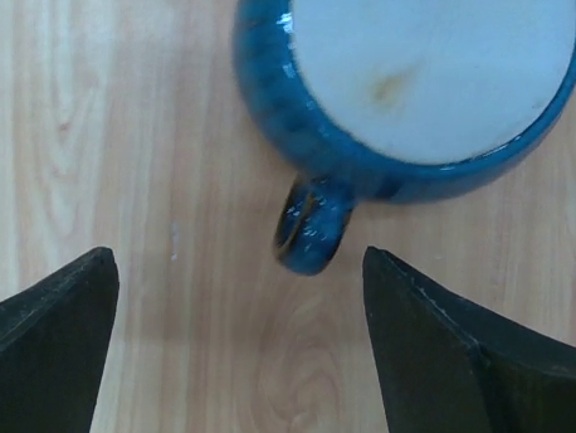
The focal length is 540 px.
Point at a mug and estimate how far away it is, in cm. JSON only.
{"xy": [413, 25], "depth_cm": 11.4}
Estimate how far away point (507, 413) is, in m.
0.072
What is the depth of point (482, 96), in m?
0.116
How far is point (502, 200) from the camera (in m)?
0.184
